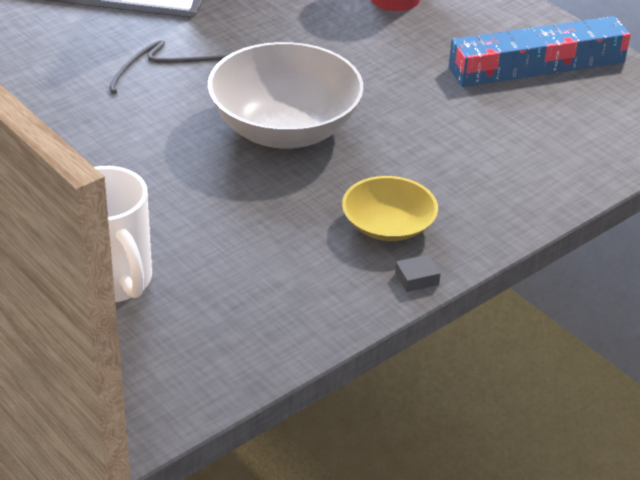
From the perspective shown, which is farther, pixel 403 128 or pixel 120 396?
pixel 403 128

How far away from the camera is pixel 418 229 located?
1244 millimetres

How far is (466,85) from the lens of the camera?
146.3 cm

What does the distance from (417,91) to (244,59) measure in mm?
187

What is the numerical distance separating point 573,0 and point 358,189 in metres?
0.783

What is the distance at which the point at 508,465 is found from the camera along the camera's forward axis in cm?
202.9

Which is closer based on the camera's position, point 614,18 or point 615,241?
point 614,18

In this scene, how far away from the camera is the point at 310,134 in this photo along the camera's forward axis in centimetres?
131.9

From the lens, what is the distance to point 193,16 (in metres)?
1.554

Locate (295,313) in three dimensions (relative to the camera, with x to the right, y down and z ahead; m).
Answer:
(-0.021, 0.063, 1.189)

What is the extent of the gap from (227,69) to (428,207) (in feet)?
0.877

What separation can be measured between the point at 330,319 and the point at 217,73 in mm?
326

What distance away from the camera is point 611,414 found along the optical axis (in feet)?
6.933

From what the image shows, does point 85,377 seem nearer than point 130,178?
Yes

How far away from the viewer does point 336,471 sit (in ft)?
6.592

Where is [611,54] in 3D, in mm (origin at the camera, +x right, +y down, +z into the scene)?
(315, -200, 1496)

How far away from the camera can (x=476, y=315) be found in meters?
2.272
